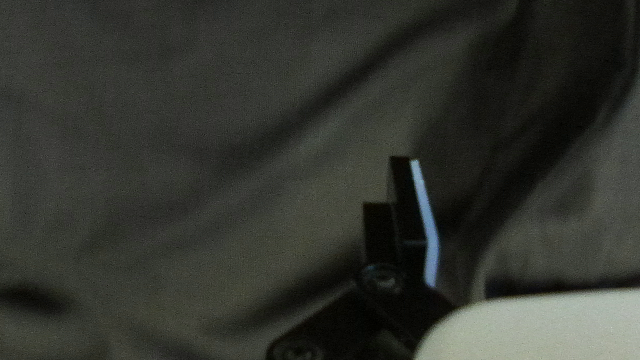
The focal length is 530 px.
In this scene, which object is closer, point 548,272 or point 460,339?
point 460,339

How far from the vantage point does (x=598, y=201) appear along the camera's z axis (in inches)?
8.52

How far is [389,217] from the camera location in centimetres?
12.4

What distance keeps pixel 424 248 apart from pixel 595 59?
13.4 cm

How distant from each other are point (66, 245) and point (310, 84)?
0.135 m

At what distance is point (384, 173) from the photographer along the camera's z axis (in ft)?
0.720

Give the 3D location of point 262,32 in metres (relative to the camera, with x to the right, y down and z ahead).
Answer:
(-0.022, -0.056, 0.205)

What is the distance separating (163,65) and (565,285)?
0.194 meters

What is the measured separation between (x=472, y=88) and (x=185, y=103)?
0.375ft

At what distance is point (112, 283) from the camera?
25.1 centimetres

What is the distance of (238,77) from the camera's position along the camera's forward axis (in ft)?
0.696

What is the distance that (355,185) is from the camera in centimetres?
22.3

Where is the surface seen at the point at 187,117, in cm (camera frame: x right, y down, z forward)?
(-5.4, -2.5, 22.0)

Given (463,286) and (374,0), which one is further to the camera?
(463,286)

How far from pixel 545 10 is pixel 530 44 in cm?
1.3

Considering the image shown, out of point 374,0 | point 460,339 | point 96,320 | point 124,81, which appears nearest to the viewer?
point 460,339

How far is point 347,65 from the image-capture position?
20.6 cm

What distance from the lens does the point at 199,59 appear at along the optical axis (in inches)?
8.31

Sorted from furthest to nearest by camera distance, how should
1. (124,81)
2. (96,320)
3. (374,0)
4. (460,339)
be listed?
(96,320) → (124,81) → (374,0) → (460,339)

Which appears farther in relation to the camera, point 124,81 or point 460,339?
point 124,81

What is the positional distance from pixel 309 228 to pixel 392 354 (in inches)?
5.40

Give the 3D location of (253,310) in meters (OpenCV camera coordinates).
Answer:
(-0.031, 0.061, 0.251)

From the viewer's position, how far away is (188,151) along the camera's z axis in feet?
0.738
